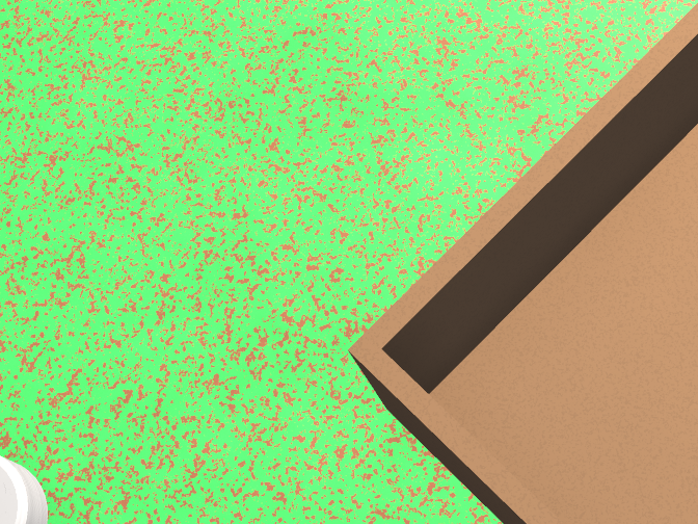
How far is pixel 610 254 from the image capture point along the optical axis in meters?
0.71

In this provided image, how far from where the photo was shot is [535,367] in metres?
0.70

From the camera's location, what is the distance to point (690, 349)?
689mm

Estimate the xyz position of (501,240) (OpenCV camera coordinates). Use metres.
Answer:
(0.071, -0.010, 0.617)

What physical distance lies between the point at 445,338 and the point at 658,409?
12.0cm

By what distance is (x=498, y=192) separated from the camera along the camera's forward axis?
74.1cm

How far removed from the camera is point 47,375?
2.471 feet

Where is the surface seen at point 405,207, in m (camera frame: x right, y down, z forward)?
(0.032, -0.031, 0.748)

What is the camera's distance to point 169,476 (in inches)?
28.36

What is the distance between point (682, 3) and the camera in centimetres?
76.0

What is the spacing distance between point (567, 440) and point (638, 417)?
1.50 inches

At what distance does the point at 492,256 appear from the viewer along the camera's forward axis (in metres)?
0.62

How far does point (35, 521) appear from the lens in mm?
705

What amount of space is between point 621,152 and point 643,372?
0.12 meters

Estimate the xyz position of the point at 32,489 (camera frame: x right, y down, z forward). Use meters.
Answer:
(-0.170, 0.122, 0.710)
